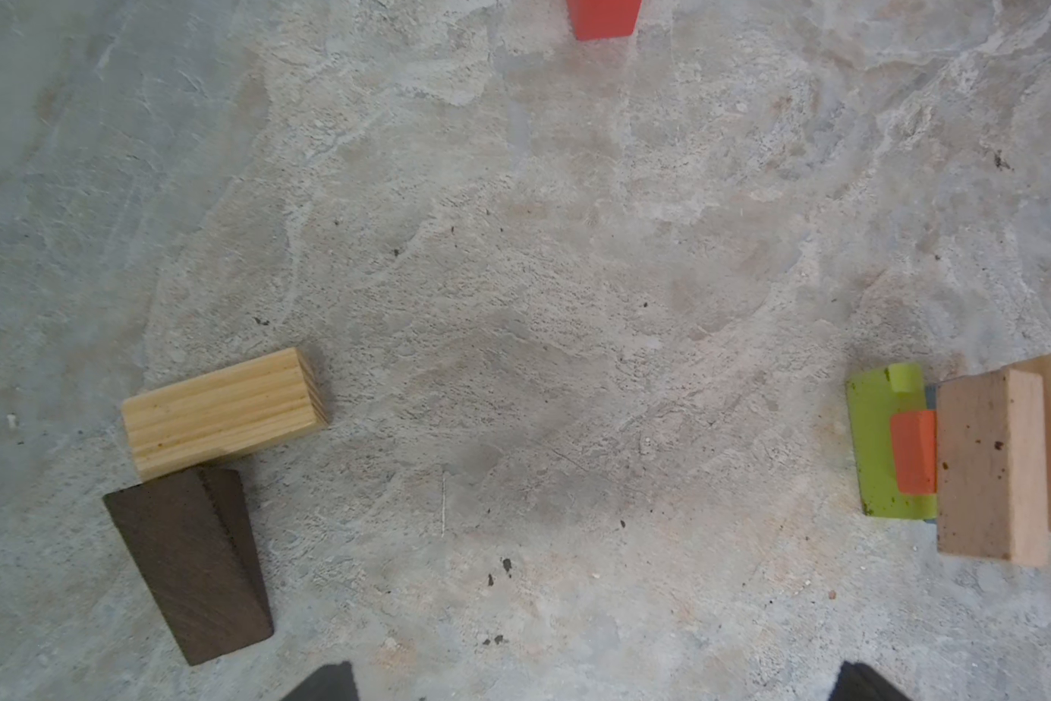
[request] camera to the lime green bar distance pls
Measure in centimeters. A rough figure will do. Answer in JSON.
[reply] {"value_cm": 22}
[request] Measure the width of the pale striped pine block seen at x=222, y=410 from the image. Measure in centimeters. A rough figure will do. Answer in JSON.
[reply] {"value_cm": 3}
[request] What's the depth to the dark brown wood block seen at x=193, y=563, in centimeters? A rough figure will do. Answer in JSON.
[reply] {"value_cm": 18}
